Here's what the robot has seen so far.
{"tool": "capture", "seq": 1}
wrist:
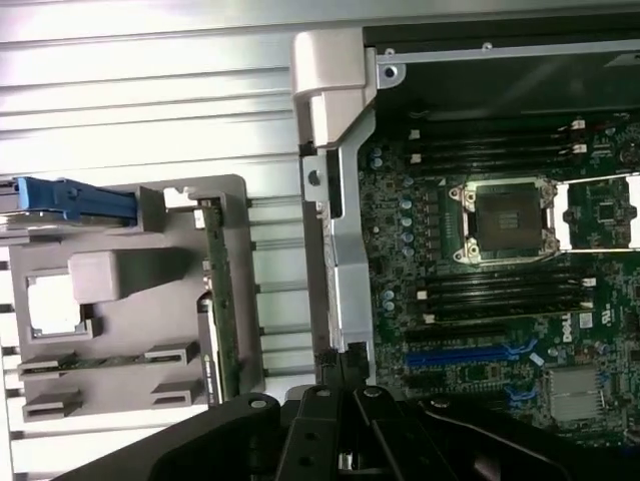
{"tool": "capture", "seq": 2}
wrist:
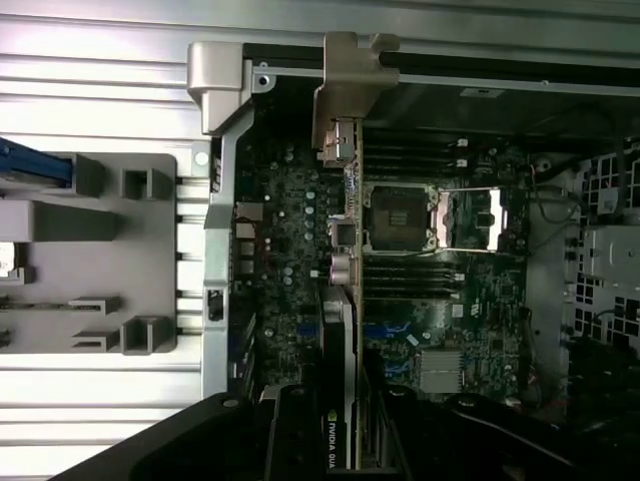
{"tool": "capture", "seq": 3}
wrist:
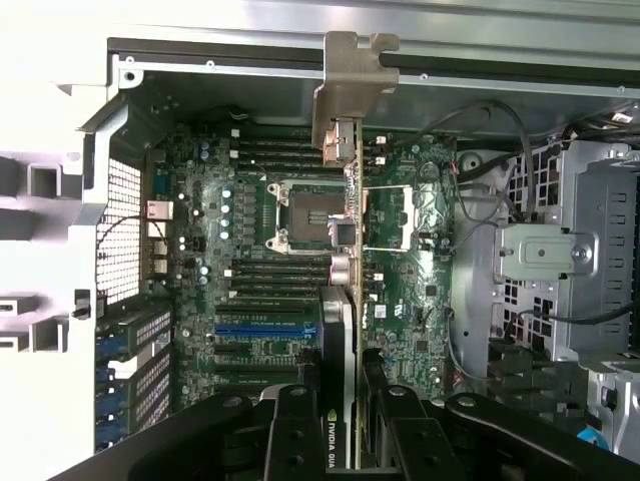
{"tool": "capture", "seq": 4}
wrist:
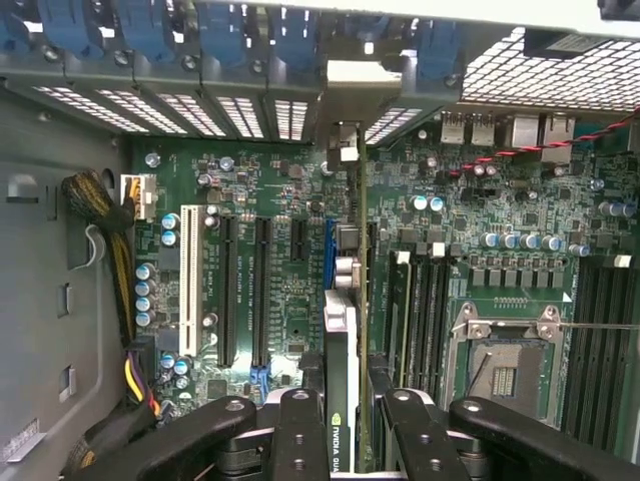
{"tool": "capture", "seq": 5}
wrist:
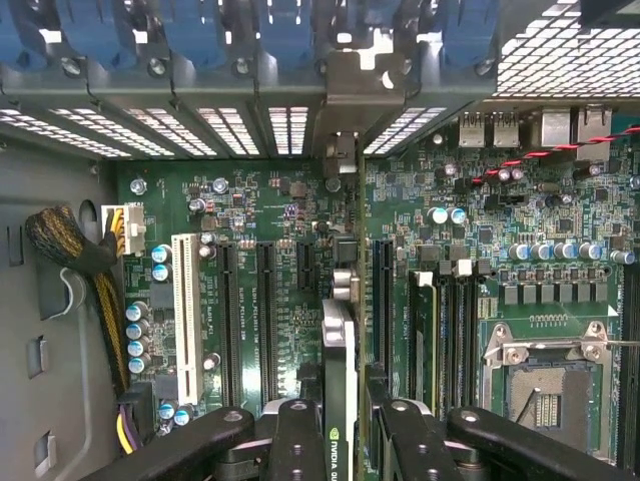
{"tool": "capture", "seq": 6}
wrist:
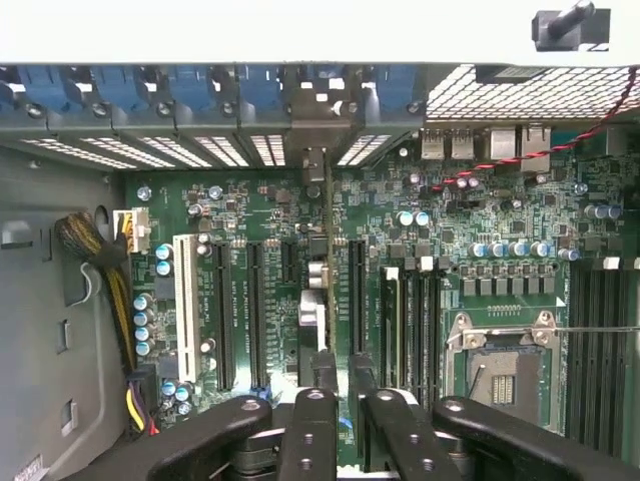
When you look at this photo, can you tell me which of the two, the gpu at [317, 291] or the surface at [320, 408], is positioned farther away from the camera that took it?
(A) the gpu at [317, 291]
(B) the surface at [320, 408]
(A) the gpu at [317, 291]

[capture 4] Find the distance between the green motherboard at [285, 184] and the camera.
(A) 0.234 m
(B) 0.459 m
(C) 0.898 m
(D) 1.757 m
(A) 0.234 m

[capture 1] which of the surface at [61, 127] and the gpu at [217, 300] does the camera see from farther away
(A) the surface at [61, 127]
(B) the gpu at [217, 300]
(A) the surface at [61, 127]

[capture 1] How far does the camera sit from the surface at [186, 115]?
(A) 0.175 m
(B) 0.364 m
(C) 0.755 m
(B) 0.364 m

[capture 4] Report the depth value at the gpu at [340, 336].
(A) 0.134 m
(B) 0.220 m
(A) 0.134 m

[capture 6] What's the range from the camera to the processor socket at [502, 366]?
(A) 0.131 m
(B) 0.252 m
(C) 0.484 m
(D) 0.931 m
(B) 0.252 m

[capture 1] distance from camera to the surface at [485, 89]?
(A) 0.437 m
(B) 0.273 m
(B) 0.273 m

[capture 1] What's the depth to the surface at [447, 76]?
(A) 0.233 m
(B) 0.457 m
(A) 0.233 m

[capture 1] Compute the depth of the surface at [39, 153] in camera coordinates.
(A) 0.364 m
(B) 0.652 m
(A) 0.364 m

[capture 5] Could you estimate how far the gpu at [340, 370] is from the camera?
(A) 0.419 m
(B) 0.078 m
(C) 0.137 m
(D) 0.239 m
(C) 0.137 m

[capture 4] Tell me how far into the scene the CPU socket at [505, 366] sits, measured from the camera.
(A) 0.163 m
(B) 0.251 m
(B) 0.251 m

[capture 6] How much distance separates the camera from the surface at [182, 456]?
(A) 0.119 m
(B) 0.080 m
(B) 0.080 m

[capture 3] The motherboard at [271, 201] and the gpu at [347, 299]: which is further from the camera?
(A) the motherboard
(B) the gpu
(A) the motherboard

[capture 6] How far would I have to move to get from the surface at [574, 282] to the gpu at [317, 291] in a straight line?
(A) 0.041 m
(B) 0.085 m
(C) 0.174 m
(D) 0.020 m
(C) 0.174 m

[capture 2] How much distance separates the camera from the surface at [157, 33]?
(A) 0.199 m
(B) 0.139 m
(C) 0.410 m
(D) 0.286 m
(C) 0.410 m

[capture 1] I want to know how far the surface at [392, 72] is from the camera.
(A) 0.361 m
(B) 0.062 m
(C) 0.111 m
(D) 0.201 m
(D) 0.201 m

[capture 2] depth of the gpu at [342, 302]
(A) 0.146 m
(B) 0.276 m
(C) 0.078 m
(A) 0.146 m

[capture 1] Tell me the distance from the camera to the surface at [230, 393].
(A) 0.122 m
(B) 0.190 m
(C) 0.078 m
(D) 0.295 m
(D) 0.295 m

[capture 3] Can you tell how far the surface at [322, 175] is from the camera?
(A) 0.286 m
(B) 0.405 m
(B) 0.405 m

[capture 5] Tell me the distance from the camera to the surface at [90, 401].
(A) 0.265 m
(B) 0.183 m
(B) 0.183 m

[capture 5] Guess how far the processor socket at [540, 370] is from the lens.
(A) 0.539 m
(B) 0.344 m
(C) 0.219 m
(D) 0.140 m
(C) 0.219 m

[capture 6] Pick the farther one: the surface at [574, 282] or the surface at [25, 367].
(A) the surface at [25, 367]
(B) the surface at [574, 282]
(B) the surface at [574, 282]

